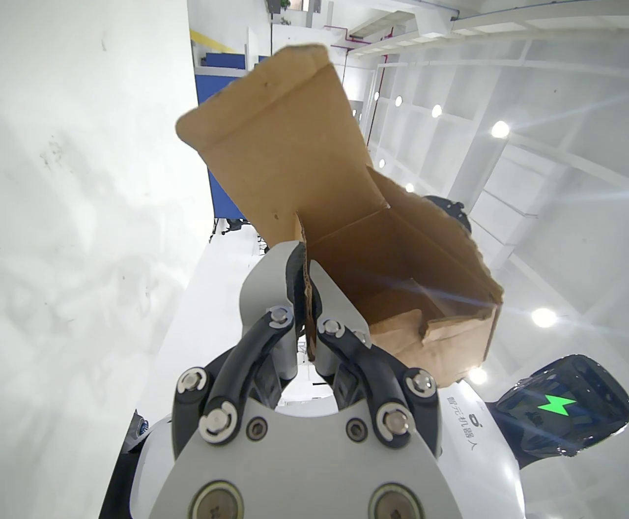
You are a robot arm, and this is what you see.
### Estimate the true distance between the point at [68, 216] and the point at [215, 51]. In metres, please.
A straight line from the point at [68, 216] to the point at [215, 51] would be 3.595 m long.

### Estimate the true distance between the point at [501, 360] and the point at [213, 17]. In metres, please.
A straight line from the point at [501, 360] to the point at [213, 17] would be 6.552 m long.

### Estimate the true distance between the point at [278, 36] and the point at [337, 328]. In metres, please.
A straight line from the point at [278, 36] to the point at [337, 328] would be 7.684 m long.

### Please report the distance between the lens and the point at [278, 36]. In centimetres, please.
The z-distance from the camera to the point at [278, 36] is 536.1 cm.

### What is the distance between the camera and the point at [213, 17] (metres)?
Along the camera's viewing axis, the point at [213, 17] is 2.448 m out.

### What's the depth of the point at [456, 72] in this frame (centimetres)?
In camera coordinates, the point at [456, 72] has a depth of 430.8 cm.

